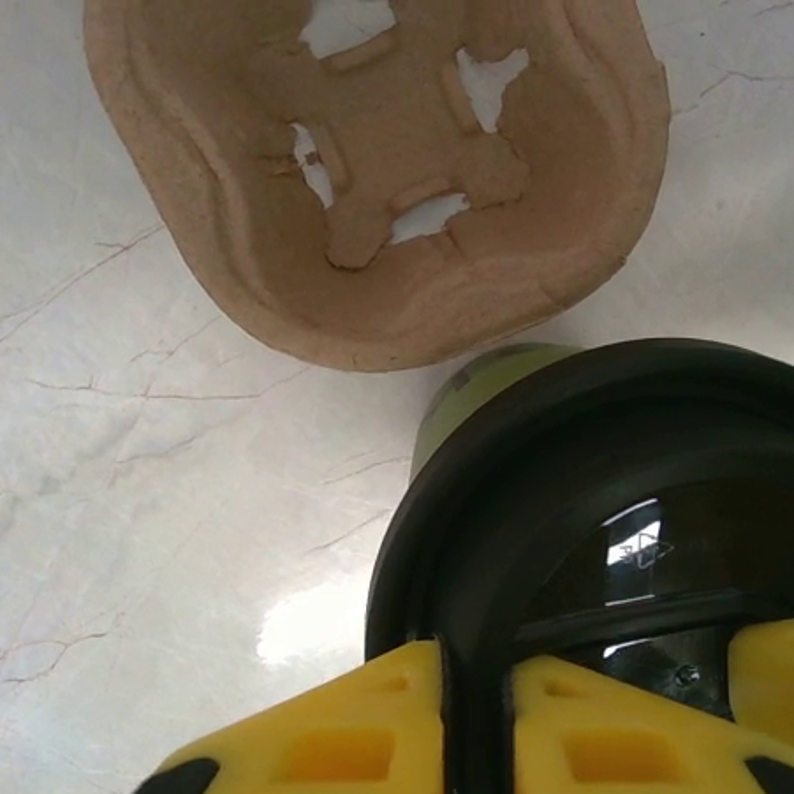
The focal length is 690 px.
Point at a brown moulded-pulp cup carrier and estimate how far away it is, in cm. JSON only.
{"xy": [370, 175], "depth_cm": 18.1}
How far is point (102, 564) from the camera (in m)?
0.20
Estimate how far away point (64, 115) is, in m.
0.17
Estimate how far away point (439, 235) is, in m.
0.18
